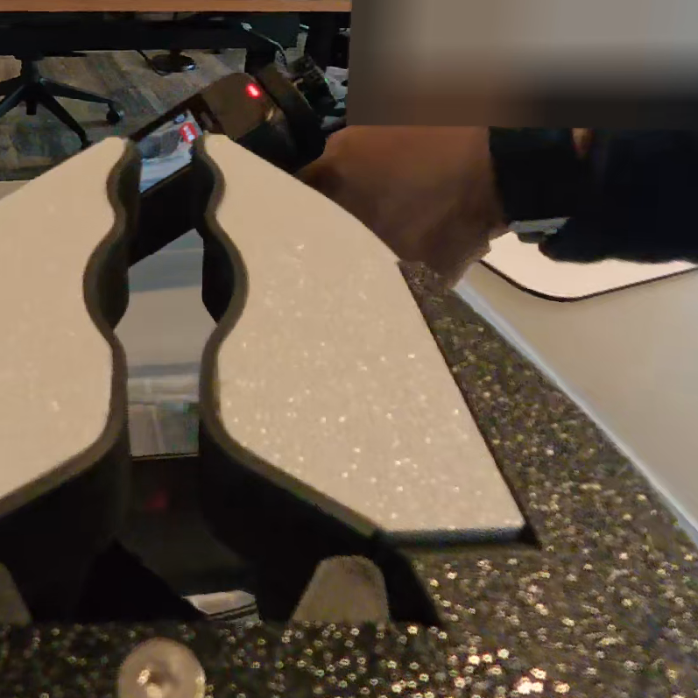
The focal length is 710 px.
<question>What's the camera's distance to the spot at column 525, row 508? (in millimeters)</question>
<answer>75</answer>
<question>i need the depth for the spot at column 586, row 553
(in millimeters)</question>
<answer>73</answer>
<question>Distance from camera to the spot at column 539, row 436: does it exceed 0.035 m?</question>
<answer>Yes</answer>
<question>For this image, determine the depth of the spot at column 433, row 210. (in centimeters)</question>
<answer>26</answer>
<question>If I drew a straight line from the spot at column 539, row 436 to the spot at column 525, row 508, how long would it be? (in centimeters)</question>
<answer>1</answer>
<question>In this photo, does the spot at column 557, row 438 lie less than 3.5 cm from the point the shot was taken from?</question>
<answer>No</answer>
